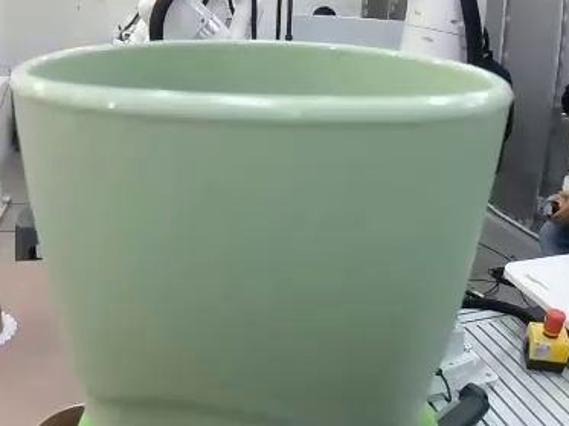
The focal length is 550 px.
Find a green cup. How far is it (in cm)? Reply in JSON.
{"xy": [255, 281], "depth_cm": 6.1}
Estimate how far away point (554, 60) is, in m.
2.919
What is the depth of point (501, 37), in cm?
337.0
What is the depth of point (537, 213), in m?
3.186
